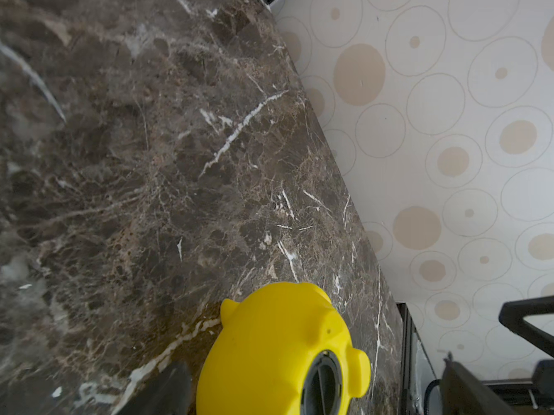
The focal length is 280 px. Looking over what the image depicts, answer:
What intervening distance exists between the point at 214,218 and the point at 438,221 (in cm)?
51.8

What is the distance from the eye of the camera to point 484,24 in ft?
1.433

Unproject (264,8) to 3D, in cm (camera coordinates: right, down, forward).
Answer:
(-1.7, -32.2, 50.2)

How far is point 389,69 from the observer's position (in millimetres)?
524

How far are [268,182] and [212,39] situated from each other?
17.1 centimetres

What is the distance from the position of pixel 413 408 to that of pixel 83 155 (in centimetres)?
62.8

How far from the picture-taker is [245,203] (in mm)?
307

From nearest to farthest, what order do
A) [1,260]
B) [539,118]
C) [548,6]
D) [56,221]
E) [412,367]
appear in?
[1,260]
[56,221]
[548,6]
[539,118]
[412,367]

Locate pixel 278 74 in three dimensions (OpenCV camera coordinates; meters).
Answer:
(0.005, -0.203, 0.466)

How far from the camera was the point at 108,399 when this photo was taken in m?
0.166

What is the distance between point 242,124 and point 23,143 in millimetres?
208

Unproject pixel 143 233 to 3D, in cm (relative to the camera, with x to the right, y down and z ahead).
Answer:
(-9.2, 1.8, 21.1)

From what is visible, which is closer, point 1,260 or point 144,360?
point 1,260

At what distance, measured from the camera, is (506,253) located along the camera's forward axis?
0.534 meters

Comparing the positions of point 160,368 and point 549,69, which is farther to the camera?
point 549,69

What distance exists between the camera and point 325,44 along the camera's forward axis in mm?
562

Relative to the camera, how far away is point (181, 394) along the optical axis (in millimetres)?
91

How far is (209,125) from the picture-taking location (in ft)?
0.986

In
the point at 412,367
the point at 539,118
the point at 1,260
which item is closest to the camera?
the point at 1,260

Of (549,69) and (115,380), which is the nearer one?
(115,380)

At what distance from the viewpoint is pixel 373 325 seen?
48.2cm

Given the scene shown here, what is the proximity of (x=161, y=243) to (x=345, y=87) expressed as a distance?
49.2cm

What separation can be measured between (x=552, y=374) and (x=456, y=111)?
1.594 ft
